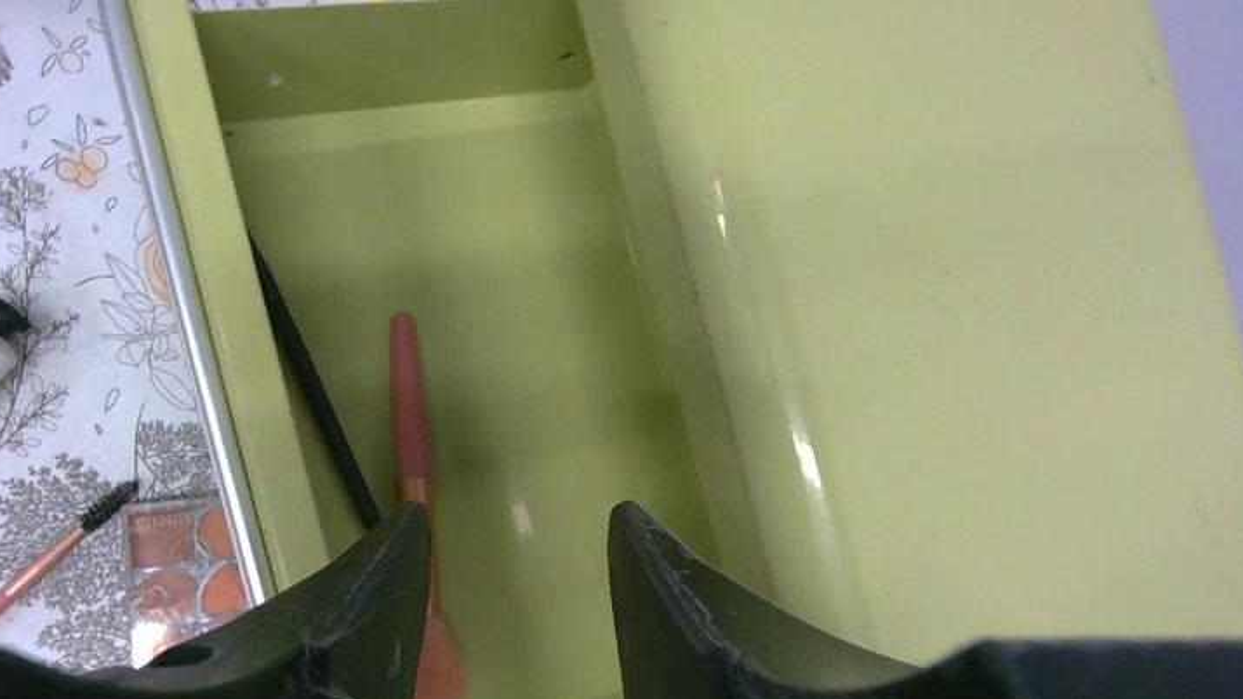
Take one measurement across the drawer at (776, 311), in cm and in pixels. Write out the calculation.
Physical size ≈ 24.6 cm
Opposite edges: (220, 455), (1200, 202)
Apparent size = √((1200 − 220)² + (455 − 202)²) = 1012 px
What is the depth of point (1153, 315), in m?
0.182
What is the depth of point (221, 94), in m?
0.200
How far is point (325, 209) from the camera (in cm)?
22.5
